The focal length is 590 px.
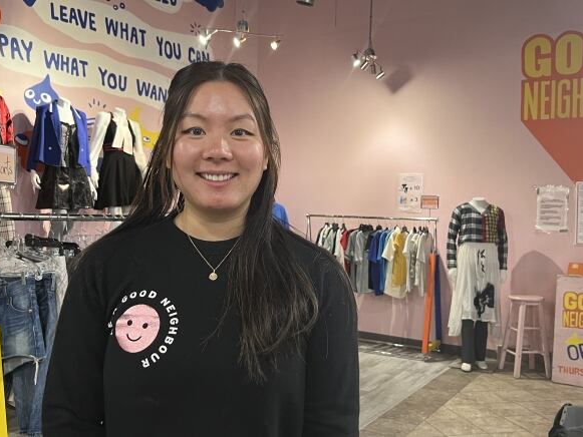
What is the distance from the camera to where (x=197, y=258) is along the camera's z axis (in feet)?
3.60

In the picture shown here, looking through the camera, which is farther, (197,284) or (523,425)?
(523,425)

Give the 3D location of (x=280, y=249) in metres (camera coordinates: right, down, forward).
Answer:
(-0.02, 0.06, 1.15)

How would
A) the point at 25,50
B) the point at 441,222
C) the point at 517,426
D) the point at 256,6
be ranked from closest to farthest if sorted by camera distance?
the point at 517,426, the point at 25,50, the point at 441,222, the point at 256,6

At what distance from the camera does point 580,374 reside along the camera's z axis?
475 centimetres

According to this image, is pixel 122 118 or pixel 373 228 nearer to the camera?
pixel 122 118

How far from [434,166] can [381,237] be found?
89 centimetres

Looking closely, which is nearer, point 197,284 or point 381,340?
point 197,284

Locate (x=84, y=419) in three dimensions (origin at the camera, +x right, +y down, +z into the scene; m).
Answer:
(-0.37, 0.36, 1.07)

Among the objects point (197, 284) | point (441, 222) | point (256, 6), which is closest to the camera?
point (197, 284)

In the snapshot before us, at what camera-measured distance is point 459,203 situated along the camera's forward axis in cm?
578

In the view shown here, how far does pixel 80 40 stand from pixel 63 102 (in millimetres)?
836

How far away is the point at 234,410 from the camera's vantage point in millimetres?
997

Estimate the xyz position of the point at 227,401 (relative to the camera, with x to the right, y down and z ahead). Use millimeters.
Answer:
(-108, 307, 996)

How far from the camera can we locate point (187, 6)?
636 centimetres

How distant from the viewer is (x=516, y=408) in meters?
4.19

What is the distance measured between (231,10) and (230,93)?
6.26 metres

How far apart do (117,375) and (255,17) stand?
6.71 m

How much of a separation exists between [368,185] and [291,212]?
1.07m

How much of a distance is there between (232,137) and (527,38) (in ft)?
16.9

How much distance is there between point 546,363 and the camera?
504 cm

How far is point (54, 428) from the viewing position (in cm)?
105

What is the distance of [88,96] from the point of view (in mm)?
5287
